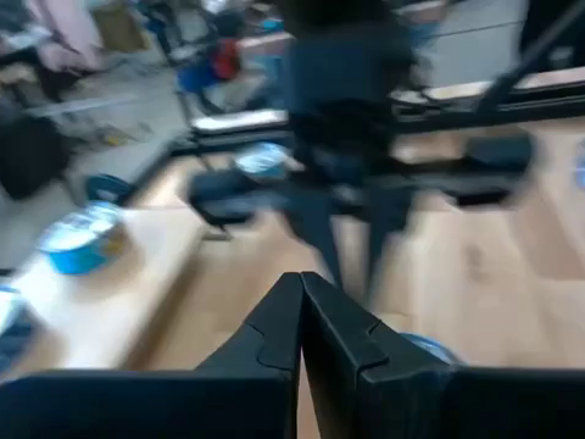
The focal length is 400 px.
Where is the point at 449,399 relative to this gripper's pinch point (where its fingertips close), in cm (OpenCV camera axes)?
(1.2, -0.3, -7.2)

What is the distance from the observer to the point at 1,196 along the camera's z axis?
10.353 ft

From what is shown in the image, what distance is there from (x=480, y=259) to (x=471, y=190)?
162 millimetres

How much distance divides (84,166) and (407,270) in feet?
11.760

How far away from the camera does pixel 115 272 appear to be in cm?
38.0

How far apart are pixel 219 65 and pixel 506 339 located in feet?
14.460

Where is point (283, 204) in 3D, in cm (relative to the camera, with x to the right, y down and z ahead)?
(-0.5, -0.8, 21.3)

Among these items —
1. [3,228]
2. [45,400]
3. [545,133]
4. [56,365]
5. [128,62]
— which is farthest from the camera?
[128,62]

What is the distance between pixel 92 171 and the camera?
3.210 metres

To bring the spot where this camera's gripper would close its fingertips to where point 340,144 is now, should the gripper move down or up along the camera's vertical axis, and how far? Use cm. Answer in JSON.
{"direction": "up", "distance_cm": 5.8}

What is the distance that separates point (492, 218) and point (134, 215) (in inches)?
15.54

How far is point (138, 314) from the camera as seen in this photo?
32.4 centimetres

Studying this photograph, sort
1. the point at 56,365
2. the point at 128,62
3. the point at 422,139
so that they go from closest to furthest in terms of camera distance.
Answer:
the point at 56,365
the point at 422,139
the point at 128,62

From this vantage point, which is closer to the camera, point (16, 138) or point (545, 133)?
point (545, 133)

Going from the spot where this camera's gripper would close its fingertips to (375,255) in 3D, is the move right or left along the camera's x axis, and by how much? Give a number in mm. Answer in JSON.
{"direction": "right", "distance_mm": 38}

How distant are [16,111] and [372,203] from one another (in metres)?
3.757

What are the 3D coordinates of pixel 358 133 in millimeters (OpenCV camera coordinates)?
(33, -43, 201)

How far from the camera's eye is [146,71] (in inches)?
185.03

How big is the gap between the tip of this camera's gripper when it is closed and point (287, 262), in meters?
0.302

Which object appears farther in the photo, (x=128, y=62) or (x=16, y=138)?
(x=128, y=62)

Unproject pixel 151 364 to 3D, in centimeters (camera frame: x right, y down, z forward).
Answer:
(-12.2, 12.5, 33.3)

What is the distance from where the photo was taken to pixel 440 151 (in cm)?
53.5

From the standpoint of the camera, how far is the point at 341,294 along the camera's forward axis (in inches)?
3.54

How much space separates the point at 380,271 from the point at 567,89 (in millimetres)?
525

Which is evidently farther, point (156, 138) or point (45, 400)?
point (156, 138)

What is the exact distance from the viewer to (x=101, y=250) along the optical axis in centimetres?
38.4

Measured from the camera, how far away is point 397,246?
0.396m
